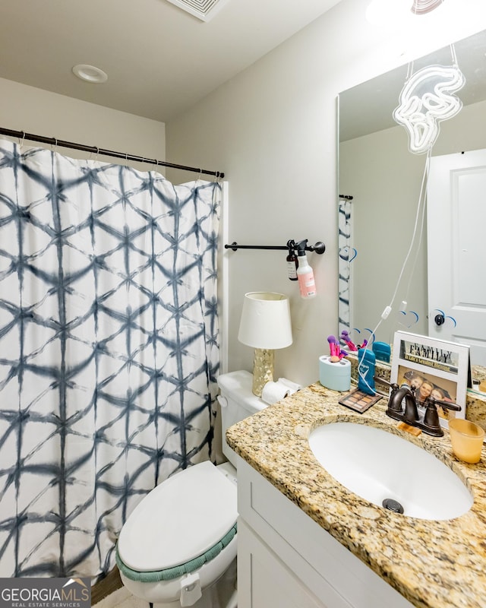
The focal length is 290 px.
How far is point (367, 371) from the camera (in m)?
1.07
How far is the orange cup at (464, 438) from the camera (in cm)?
71.7
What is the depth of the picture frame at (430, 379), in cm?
92.2
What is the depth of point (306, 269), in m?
1.20
